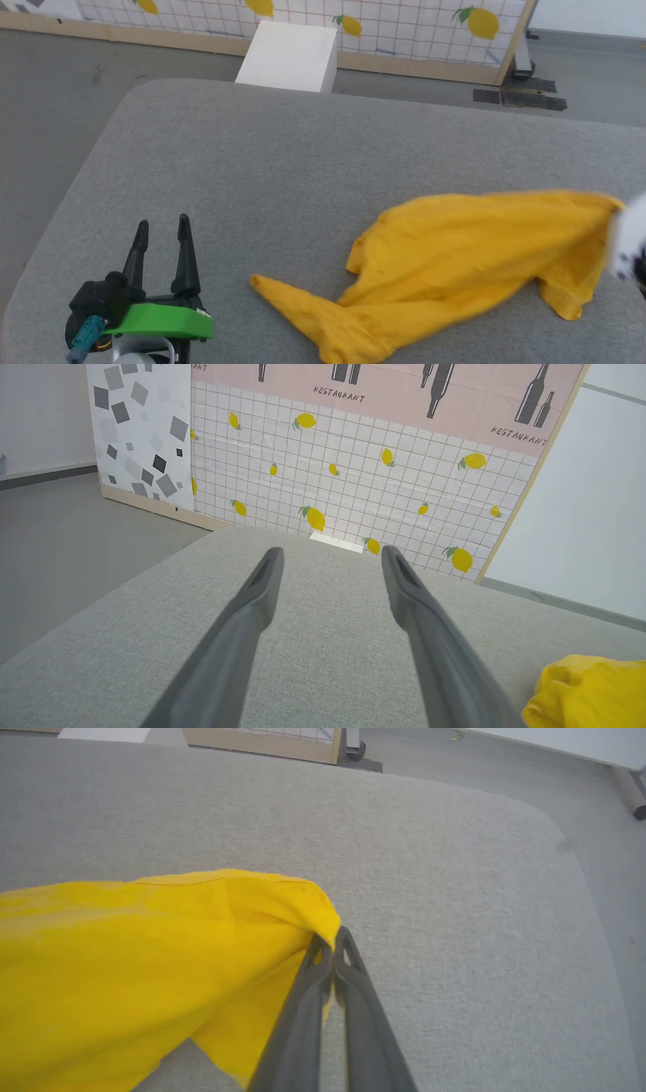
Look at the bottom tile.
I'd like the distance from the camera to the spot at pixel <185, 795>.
around 25.9 centimetres
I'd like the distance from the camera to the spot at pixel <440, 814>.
around 30.1 centimetres
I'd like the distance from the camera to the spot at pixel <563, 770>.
around 93.7 centimetres
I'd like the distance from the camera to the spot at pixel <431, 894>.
around 25.3 centimetres
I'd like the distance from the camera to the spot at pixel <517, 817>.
around 32.8 centimetres
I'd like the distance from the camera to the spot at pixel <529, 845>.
around 31.0 centimetres
